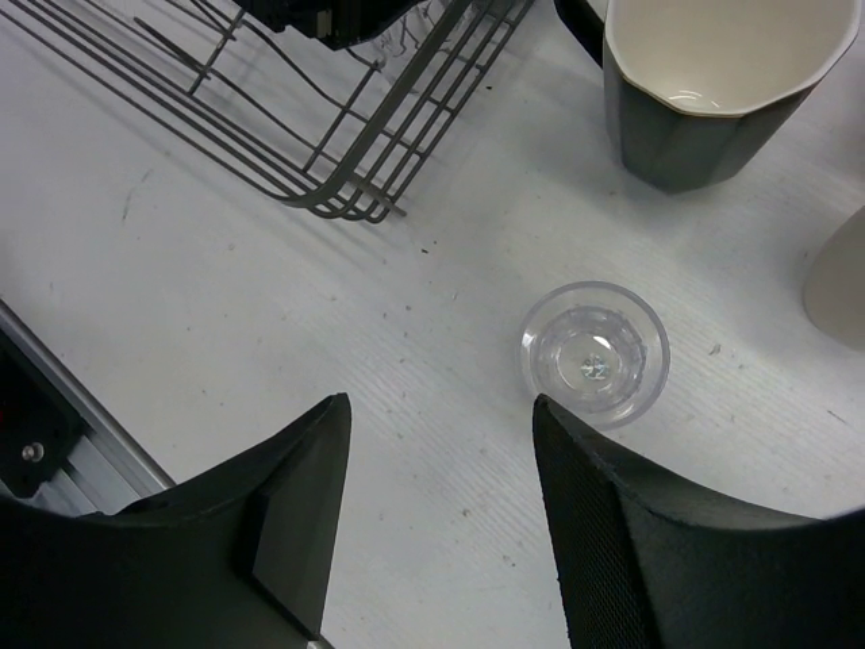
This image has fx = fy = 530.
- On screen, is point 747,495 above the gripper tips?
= no
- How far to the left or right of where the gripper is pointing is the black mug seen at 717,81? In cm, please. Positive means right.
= +10.3
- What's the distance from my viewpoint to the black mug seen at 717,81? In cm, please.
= 19.6
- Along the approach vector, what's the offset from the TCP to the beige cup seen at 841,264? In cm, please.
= 11.2
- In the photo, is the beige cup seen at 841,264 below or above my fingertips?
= above
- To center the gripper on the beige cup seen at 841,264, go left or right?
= right
